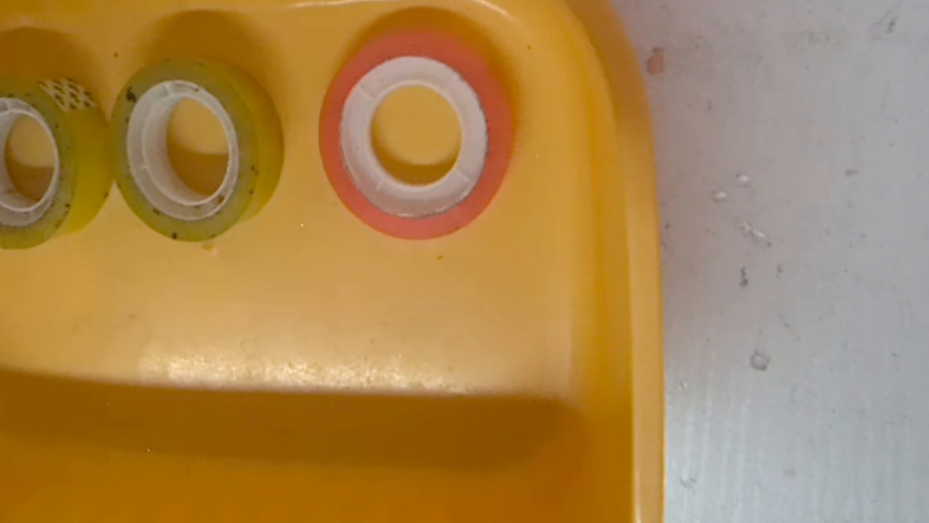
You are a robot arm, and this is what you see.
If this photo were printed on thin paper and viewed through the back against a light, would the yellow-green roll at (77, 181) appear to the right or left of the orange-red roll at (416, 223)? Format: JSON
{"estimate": "right"}

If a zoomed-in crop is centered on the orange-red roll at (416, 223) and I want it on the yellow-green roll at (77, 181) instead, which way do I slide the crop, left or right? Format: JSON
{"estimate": "left"}

